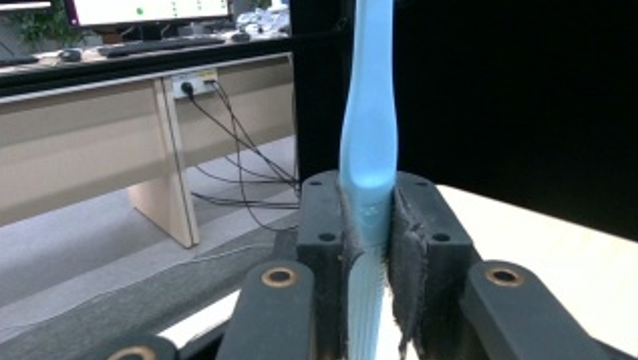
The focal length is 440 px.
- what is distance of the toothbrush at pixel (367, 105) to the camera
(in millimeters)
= 88
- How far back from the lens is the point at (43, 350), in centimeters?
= 115.6
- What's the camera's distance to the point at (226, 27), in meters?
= 1.724
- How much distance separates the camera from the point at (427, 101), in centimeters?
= 112.0
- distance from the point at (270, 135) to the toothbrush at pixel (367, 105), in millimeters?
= 1585
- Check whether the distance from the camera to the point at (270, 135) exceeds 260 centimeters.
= no
